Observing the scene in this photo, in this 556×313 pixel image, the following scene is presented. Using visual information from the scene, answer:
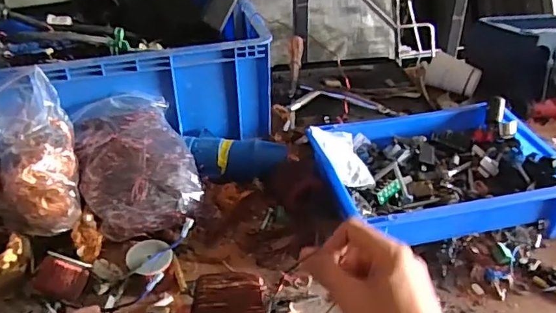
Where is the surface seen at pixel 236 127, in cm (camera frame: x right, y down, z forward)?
(-6.5, -4.6, 80.8)

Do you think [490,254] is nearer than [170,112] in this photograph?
Yes

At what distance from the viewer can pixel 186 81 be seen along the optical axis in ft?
2.440

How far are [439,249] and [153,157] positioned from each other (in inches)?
15.17

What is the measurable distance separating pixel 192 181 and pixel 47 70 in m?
0.238

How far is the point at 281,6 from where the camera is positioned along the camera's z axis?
1.325 meters

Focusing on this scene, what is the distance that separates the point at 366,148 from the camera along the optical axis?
29.35 inches

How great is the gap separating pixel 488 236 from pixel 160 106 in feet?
1.587

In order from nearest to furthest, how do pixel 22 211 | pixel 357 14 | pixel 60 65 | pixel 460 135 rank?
pixel 22 211 → pixel 60 65 → pixel 460 135 → pixel 357 14

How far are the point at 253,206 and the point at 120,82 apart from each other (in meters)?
0.250

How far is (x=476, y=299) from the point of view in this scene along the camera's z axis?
603mm

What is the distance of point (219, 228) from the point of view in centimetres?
69.2

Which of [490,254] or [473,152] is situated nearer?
[490,254]

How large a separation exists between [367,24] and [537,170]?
0.800 meters

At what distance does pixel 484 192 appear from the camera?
692 mm

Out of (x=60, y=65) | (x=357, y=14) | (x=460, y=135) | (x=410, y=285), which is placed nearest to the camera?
(x=410, y=285)

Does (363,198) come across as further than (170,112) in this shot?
No

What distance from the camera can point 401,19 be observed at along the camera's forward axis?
143.7 centimetres

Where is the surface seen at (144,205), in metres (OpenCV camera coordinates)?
(-0.168, 0.061, 0.653)

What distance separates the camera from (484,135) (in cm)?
74.7

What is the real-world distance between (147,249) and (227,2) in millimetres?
385

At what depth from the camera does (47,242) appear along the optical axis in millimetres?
666

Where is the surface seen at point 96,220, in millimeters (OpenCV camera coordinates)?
(-230, 82, 658)
